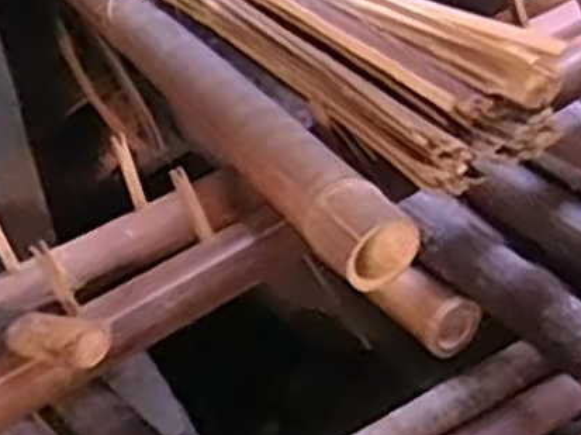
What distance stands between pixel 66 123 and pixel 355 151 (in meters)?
0.83

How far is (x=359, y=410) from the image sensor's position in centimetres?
205.7

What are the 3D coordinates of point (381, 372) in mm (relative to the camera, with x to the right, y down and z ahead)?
(182, 308, 2025)

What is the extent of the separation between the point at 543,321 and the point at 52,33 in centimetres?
86.9

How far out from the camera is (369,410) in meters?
2.04

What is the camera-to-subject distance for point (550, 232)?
144.8 cm

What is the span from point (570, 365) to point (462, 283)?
6.95 inches

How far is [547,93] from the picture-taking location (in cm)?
91.7

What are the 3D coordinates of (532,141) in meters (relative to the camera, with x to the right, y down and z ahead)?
(0.219, -0.069, 0.919)

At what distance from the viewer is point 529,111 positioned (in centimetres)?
90.5

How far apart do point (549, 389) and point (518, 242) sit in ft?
0.80

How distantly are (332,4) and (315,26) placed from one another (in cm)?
3.5

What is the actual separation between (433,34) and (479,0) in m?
0.73

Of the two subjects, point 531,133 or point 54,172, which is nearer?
point 531,133

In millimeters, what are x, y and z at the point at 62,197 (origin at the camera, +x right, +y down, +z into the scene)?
(-389, -34, 1716)

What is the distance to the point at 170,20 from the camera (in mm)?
1107

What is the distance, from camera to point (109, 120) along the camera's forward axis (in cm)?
159.6

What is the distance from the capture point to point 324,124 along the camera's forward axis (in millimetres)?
965

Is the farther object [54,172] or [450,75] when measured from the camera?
[54,172]

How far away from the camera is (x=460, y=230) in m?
1.44

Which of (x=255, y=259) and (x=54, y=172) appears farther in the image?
(x=54, y=172)
